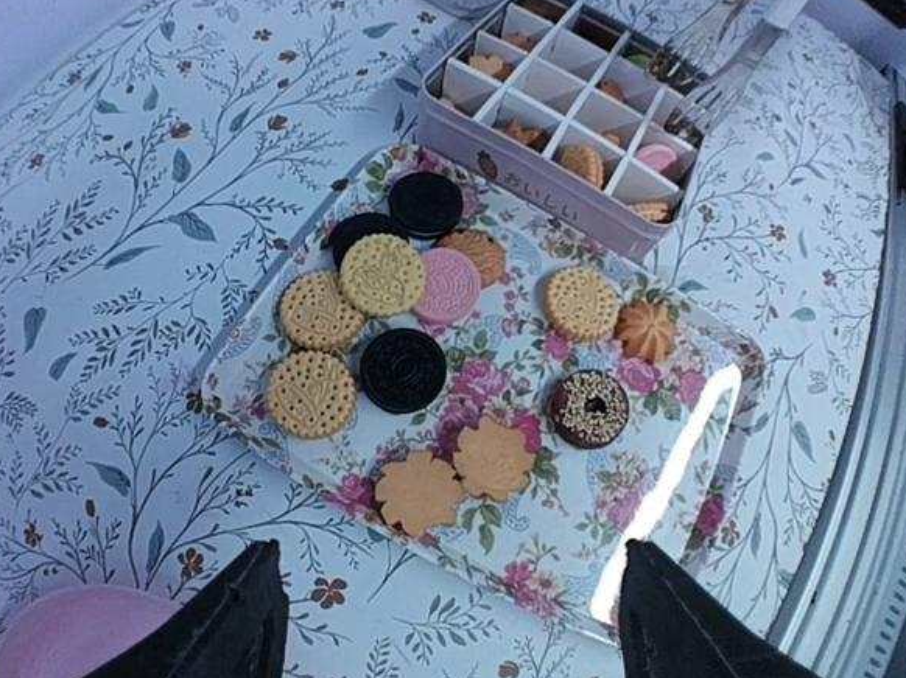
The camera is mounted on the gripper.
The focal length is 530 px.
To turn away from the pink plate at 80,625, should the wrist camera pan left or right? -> Right
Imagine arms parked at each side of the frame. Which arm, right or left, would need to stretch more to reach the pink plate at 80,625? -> Right
